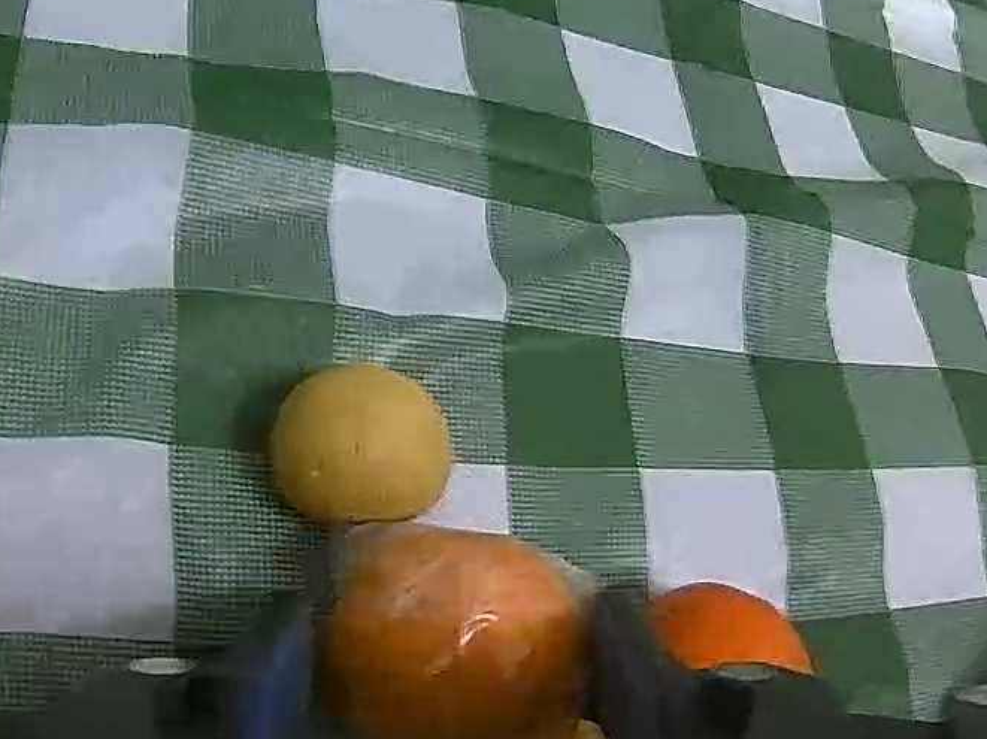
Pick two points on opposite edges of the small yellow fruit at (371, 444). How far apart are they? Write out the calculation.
Physical span ~ 2.8 cm
Edges: (271, 444), (450, 444)
Span in pixels = 450 - 271 = 179 px
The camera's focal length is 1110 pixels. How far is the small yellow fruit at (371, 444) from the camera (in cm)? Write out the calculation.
Distance = focal length * physical span / span in pixels = 1110 * 2.8 / 179 = 17.4 cm
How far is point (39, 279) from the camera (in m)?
0.170
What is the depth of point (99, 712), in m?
0.091
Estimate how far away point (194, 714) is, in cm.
9.6
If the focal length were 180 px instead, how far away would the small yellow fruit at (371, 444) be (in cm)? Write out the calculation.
Distance = focal length * physical span / span in pixels = 180 * 2.8 / 179 = 2.8 cm
